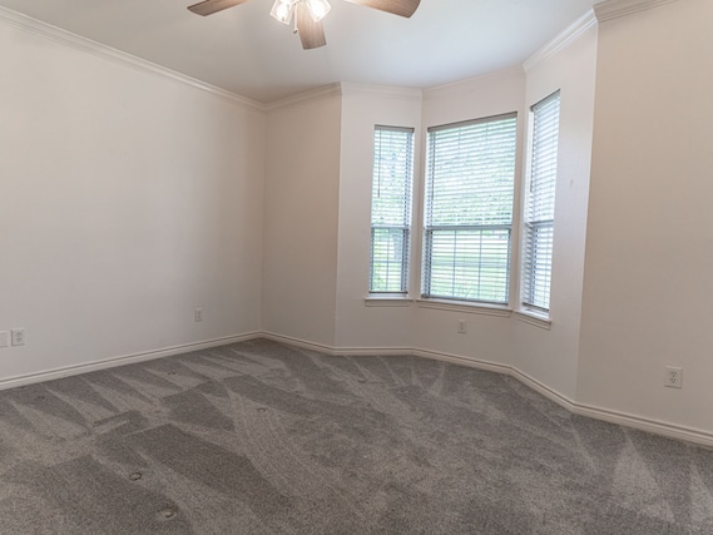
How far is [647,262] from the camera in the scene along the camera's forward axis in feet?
8.59

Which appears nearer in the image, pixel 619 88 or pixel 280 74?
pixel 619 88

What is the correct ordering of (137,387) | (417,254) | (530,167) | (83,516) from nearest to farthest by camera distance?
(83,516)
(137,387)
(530,167)
(417,254)

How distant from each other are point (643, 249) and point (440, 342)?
196cm

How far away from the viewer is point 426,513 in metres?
1.72

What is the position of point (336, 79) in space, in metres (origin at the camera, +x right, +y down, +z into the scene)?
(-0.20, -1.84, 3.89)

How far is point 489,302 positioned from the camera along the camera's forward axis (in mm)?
3833

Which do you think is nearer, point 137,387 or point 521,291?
point 137,387

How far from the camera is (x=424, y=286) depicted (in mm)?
4176

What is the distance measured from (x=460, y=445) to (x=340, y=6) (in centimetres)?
290

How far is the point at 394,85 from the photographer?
4003mm

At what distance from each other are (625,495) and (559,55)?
2963 mm

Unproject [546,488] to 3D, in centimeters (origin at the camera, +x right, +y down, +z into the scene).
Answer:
(91, 106, 195)

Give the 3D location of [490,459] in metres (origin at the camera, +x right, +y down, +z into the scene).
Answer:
(0.73, 1.04, 2.19)

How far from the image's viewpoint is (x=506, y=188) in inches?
146

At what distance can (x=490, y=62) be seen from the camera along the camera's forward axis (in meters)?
3.48

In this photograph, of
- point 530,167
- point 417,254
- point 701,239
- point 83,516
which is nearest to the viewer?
point 83,516

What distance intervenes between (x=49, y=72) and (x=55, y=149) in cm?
58

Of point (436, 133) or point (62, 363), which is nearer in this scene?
point (62, 363)

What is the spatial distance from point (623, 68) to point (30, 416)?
441cm

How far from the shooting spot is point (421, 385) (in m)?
3.33

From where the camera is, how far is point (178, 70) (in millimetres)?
3694

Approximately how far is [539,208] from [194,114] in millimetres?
3392
